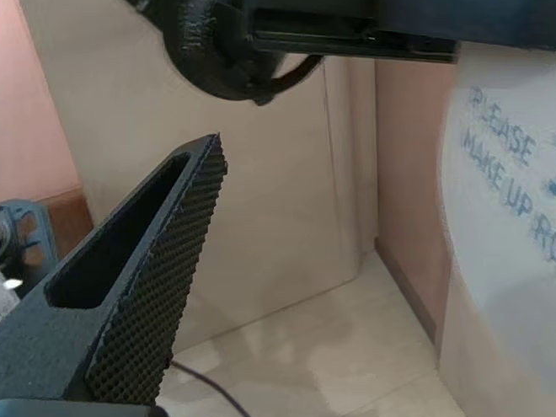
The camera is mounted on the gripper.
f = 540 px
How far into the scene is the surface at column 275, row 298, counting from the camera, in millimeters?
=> 1143 mm.
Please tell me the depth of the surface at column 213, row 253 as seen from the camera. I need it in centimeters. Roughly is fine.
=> 100 cm.
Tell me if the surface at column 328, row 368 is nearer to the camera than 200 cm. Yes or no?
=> Yes.
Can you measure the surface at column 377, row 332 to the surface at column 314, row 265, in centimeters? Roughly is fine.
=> 18 cm.
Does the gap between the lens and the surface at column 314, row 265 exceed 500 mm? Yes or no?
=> Yes.
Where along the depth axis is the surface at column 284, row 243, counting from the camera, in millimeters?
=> 1051 mm.
